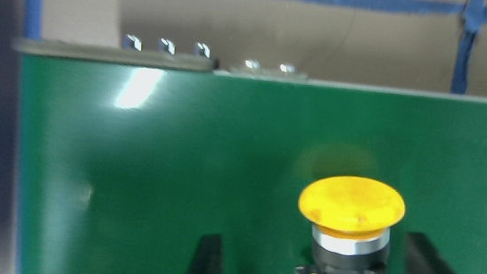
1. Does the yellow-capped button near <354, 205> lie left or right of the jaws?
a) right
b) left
a
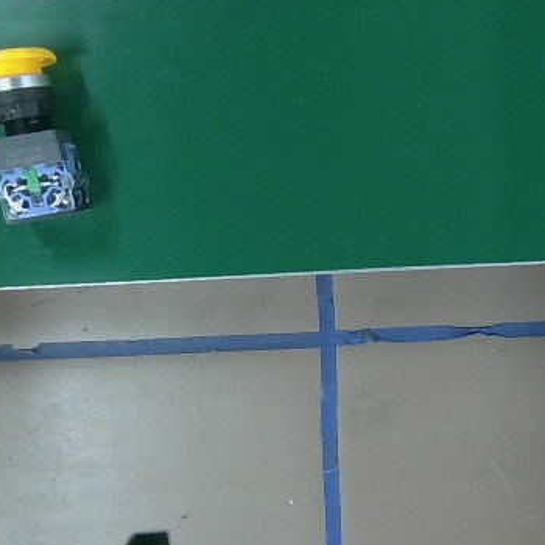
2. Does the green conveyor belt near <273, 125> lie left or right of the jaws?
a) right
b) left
b
